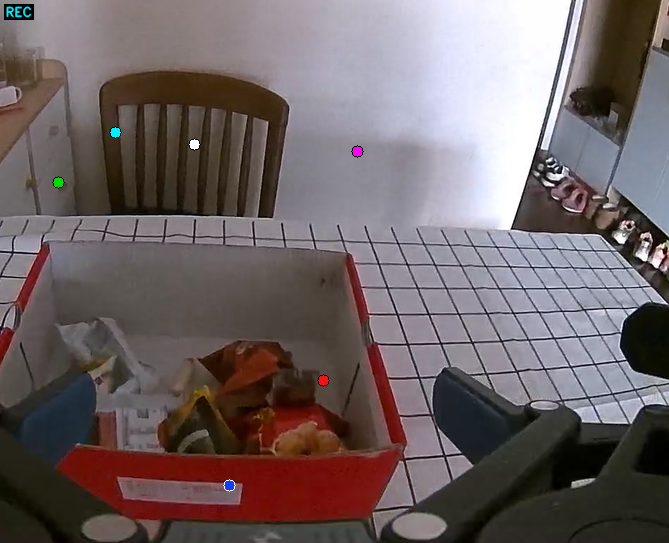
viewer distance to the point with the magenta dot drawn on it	129.9 cm
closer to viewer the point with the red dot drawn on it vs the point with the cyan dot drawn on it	The point with the red dot drawn on it
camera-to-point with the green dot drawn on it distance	100.4 cm
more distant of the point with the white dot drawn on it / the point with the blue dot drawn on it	The point with the white dot drawn on it
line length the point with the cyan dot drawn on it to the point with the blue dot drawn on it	101.4 cm
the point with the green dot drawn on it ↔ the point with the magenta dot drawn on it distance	71.6 cm
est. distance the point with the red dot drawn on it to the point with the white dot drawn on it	85.0 cm
